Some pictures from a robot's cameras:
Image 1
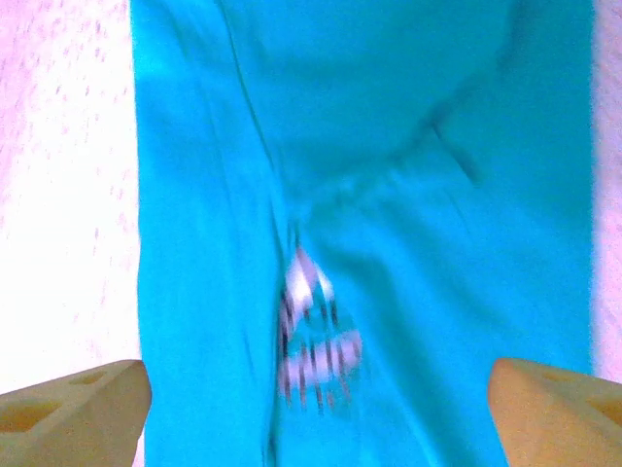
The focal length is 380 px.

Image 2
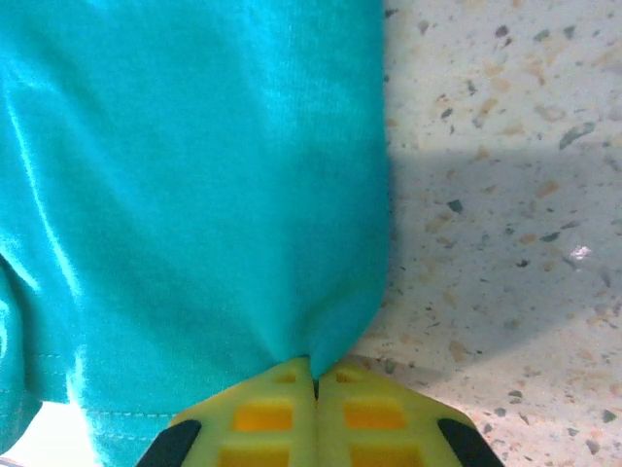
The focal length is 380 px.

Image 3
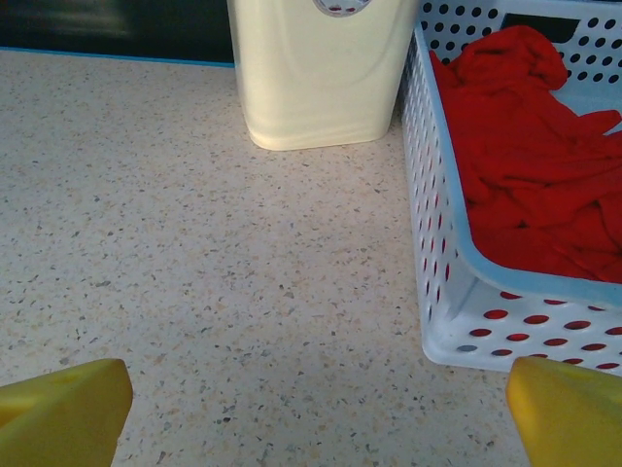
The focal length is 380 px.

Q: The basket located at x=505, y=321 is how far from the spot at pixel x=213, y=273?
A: 14.7 centimeters
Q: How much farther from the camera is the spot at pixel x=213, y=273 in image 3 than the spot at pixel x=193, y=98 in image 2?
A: 13.7 centimeters
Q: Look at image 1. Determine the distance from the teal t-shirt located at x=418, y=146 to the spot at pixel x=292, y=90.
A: 6.5 centimeters
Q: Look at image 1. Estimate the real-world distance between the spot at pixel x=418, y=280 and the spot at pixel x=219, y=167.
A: 11.1 centimeters
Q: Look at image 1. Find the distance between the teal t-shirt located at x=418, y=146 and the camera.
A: 16.3 centimeters
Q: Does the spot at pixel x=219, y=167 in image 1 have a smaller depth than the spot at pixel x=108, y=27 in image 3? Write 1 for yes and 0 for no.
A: 1
